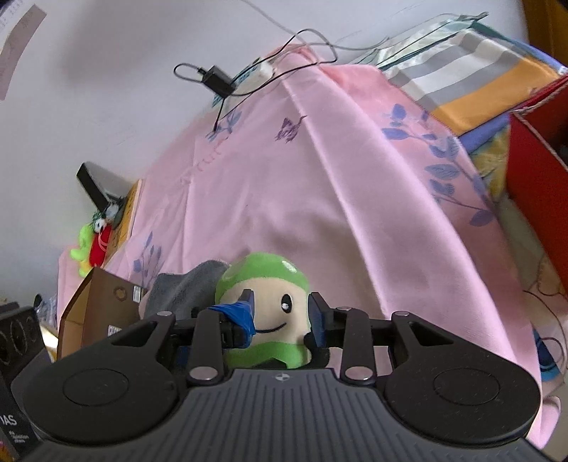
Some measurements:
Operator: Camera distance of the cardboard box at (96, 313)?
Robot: 321 mm
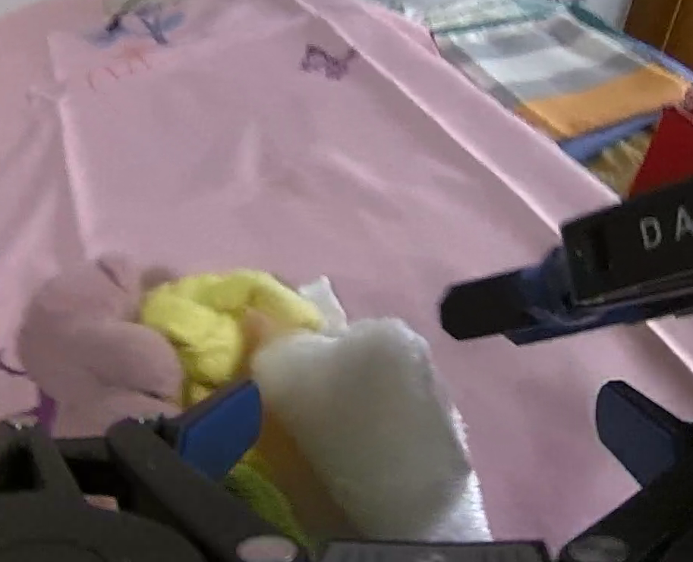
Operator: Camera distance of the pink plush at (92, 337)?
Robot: 206 mm
